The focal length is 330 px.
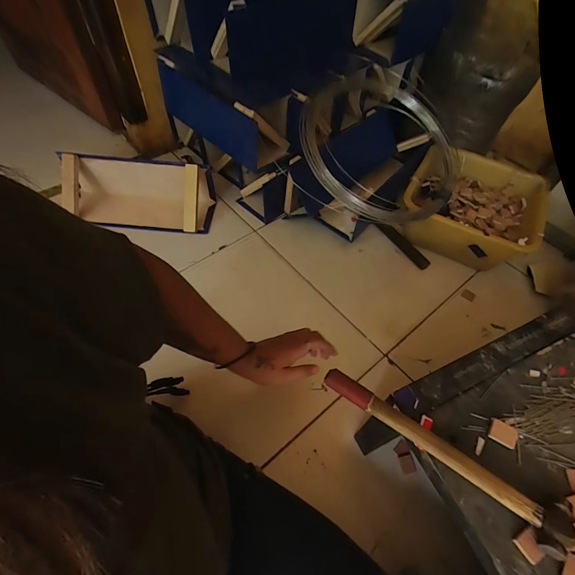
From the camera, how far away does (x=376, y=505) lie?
0.469 m

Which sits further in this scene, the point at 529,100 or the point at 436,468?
the point at 529,100

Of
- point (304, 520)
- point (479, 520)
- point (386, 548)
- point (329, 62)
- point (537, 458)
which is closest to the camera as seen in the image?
point (479, 520)

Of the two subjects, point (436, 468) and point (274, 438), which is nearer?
point (436, 468)

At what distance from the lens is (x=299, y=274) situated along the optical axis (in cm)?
70.3

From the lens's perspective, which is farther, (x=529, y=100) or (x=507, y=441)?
(x=529, y=100)

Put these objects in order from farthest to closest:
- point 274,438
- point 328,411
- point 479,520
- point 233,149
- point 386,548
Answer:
point 233,149, point 274,438, point 328,411, point 386,548, point 479,520

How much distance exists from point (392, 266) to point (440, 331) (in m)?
0.169

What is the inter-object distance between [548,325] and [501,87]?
572 millimetres

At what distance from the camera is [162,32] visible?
27.53 inches

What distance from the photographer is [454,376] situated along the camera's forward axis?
1.225ft

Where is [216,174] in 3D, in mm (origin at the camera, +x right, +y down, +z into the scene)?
(-188, -299, 865)

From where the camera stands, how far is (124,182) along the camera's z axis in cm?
75.7

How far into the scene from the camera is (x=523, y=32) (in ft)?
2.502

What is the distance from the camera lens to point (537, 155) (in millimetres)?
965

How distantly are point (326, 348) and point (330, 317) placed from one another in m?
0.176

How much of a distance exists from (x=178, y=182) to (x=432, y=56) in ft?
2.467

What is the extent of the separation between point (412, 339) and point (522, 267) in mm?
336

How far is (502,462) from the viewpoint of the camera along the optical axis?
0.324 meters

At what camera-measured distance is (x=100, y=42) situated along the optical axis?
2.287ft

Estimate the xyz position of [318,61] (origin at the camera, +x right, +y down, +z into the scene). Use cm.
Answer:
(7.5, -54.1, 78.3)

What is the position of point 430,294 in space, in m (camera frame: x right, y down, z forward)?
(0.300, 0.015, 0.686)

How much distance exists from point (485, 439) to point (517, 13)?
37.02 inches
